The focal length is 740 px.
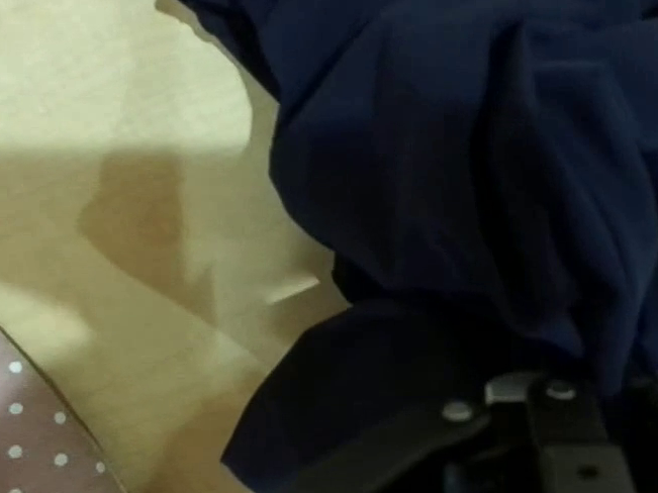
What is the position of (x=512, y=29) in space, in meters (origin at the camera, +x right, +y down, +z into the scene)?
(0.040, -0.047, 0.159)

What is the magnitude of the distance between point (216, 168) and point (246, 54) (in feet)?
0.185

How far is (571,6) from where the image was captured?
0.550 ft

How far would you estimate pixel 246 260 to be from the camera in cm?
29.3

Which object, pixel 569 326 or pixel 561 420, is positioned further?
pixel 569 326

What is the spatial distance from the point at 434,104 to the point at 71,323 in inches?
8.41

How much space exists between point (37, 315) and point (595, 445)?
0.268 meters

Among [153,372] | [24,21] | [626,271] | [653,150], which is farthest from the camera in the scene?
[153,372]

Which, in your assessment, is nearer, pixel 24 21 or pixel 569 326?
pixel 569 326

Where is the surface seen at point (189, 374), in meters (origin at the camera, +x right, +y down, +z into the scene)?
(-0.057, 0.053, 0.317)

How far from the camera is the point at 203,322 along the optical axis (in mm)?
307

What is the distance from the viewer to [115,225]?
0.978ft

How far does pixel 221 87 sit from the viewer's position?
10.73 inches

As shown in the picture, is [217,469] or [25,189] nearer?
[25,189]

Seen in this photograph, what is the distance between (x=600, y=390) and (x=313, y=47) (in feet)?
0.408

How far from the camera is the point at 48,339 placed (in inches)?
12.71

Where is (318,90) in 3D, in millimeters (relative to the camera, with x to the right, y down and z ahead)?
(-2, -40, 198)

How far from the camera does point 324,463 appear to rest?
0.351ft

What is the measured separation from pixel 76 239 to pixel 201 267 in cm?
4.8

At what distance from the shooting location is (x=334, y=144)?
0.191 m

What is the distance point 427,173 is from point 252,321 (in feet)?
0.530

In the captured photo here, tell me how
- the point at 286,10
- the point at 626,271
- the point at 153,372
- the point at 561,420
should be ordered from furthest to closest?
the point at 153,372
the point at 286,10
the point at 626,271
the point at 561,420

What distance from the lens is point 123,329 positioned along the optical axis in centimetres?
31.5
